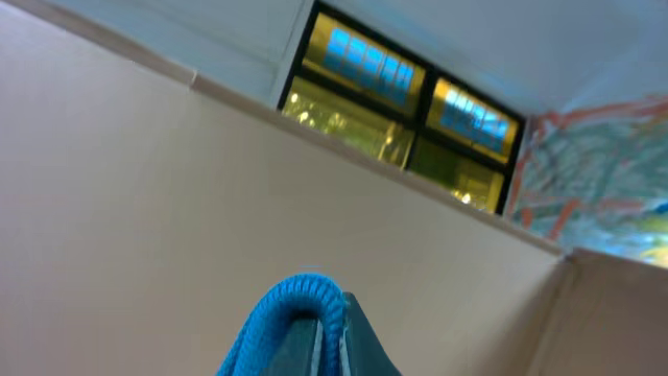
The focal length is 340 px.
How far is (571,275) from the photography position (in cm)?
91.8

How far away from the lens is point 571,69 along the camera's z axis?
198.6cm

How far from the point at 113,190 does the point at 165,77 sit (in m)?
0.202

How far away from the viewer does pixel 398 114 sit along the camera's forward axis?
7.240ft

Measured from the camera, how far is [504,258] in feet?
2.885

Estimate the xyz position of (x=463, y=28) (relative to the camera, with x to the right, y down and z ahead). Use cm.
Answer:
(73.2, -90.3, 189.9)

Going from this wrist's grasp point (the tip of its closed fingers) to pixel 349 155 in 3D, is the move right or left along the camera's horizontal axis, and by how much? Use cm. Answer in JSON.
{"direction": "right", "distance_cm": 3.0}

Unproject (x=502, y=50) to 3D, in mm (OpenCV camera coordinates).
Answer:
(991, -813, 1980)

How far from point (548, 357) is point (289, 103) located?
1653mm

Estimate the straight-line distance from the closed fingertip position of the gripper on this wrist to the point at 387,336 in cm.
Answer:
76.2

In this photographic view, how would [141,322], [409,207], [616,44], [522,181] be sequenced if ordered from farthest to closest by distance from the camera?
[522,181] > [616,44] > [409,207] > [141,322]

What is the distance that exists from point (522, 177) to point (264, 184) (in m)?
2.425

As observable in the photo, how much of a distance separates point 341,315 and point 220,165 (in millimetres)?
565

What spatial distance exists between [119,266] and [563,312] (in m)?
1.062

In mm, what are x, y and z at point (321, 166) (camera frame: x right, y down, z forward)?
(-24, -43, 664)

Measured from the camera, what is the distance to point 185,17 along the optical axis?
1.682 metres

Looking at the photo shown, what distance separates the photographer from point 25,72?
0.489m

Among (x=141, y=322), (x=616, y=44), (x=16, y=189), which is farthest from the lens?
(x=616, y=44)

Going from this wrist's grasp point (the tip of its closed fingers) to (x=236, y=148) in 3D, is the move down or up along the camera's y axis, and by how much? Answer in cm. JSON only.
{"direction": "up", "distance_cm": 10.5}

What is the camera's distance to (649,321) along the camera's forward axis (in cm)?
74.6

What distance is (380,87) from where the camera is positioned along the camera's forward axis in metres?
2.142

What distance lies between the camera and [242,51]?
1.799 meters

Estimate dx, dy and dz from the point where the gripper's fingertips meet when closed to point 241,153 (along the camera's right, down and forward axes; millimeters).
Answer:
(-166, -98, 514)

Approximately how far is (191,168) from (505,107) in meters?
2.488

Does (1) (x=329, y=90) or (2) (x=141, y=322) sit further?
(1) (x=329, y=90)

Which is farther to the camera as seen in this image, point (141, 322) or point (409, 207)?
point (409, 207)

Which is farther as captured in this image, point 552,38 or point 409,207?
point 552,38
